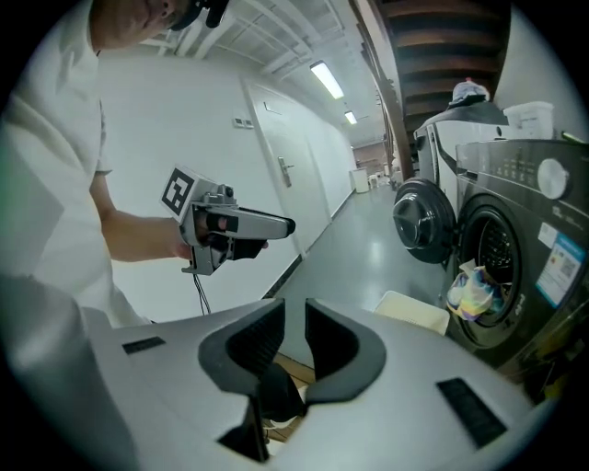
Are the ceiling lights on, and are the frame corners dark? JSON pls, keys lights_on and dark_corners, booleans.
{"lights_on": true, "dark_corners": true}

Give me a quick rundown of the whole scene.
A person in a white top holds a gripper device with a square black-and-white marker, beside a white wall and door. On the right, a dark front-loading washing machine stands open with multicoloured cloth partly out of the drum. A corridor with a grey floor runs off into the background.

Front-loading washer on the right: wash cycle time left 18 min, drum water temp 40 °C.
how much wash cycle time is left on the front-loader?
The washer has 18 min left on its cycle.

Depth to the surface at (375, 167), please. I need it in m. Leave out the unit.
4.02

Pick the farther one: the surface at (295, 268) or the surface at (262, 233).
surface at (295, 268)

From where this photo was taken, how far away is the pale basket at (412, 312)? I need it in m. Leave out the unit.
0.55

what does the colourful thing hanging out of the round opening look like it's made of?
Soft fabric

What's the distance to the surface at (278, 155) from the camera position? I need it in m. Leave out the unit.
1.36

